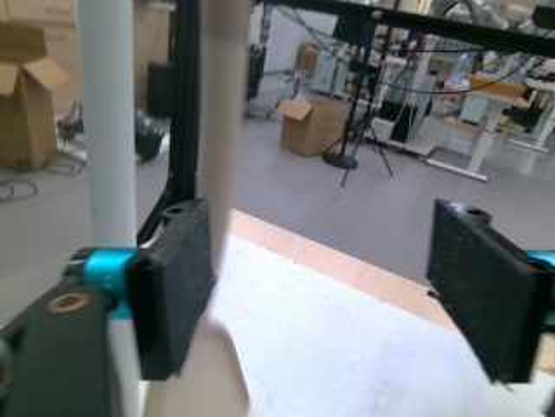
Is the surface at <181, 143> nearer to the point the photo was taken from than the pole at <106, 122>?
no

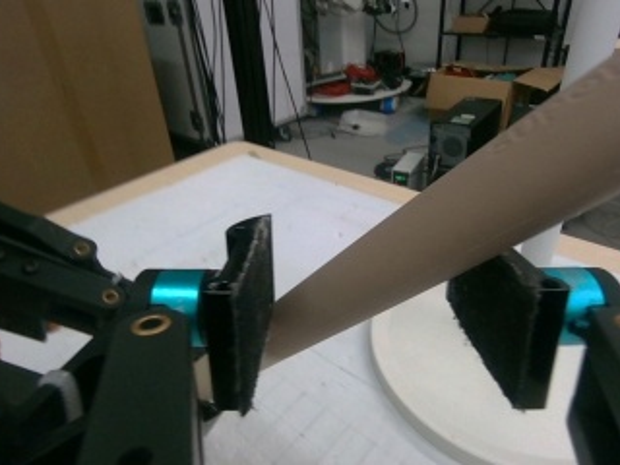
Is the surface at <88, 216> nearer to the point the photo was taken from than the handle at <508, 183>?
no

